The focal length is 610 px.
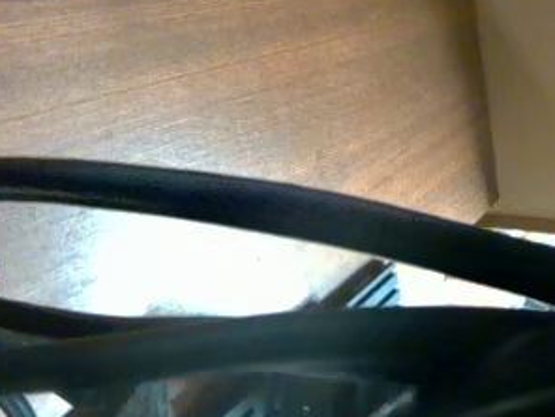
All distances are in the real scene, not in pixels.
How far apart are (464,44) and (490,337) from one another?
0.821m

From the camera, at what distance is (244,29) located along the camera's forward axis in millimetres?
509

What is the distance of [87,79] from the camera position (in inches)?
15.85

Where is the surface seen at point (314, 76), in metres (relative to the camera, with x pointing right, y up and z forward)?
(0.036, 0.128, 0.582)

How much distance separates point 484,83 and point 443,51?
0.446 ft

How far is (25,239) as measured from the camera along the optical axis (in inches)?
14.91

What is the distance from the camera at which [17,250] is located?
1.232ft

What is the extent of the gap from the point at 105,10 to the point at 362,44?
0.314 m

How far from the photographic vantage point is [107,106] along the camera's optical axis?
1.364 feet

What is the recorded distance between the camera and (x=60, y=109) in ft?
1.281

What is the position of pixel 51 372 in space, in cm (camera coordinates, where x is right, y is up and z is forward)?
(-3.6, -2.6, 10.0)

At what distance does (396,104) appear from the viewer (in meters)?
0.700

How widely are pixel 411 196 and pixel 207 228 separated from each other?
33.0 centimetres

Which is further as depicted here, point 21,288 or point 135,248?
point 135,248

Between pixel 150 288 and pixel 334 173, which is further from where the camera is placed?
pixel 334 173

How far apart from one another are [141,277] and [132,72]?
0.476 feet

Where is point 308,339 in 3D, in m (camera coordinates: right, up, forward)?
(0.005, -0.019, 0.092)

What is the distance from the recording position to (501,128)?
89.0 cm

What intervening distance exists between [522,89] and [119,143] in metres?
0.639

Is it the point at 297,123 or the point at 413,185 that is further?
the point at 413,185

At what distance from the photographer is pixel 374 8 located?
0.659 meters

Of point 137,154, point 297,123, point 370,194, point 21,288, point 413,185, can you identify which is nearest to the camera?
point 21,288

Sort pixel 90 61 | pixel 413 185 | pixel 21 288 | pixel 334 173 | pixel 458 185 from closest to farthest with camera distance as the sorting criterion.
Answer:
pixel 21 288 → pixel 90 61 → pixel 334 173 → pixel 413 185 → pixel 458 185
